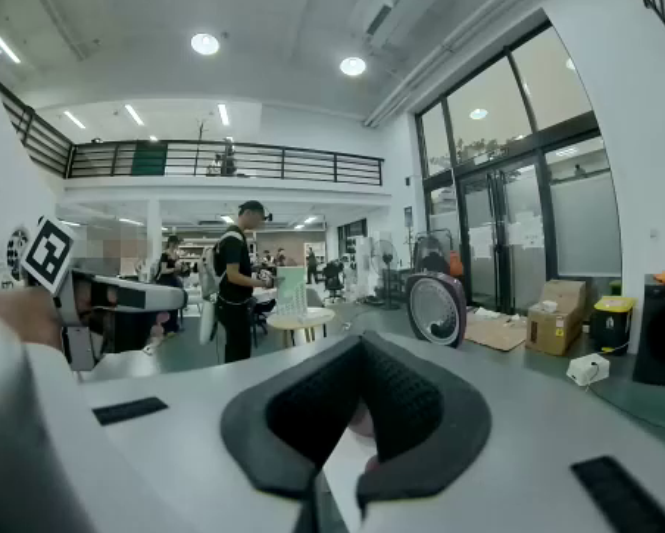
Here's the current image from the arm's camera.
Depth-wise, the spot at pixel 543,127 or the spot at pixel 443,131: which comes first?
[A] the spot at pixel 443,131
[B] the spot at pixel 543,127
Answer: B
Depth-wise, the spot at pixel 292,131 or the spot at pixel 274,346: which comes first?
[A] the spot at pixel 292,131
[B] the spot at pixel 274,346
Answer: B
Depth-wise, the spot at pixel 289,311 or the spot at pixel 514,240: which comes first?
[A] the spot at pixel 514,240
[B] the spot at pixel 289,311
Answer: B
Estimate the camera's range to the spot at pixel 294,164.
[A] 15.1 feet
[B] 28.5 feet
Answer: A
